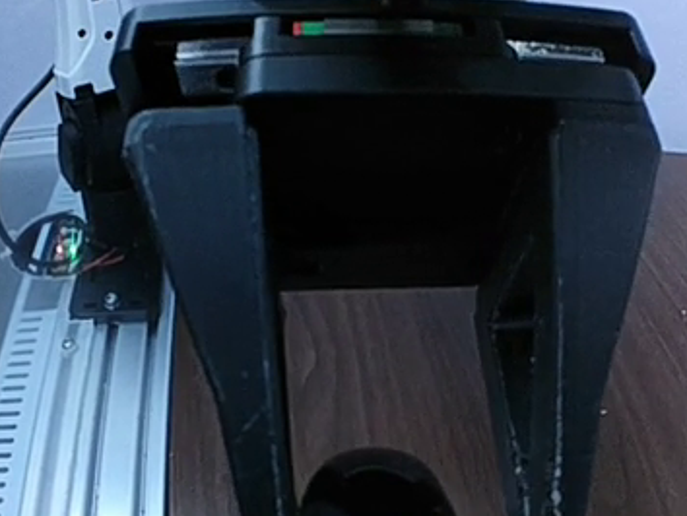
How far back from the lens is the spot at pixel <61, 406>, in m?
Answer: About 0.39 metres.
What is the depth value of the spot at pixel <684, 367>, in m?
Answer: About 0.46 metres.
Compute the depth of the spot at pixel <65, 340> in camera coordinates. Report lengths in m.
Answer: About 0.44 metres.
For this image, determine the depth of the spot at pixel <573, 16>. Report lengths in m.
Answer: About 0.11 metres.
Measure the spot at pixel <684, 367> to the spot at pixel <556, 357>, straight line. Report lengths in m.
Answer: About 0.44 metres.
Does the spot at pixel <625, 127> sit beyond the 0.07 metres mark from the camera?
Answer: Yep.
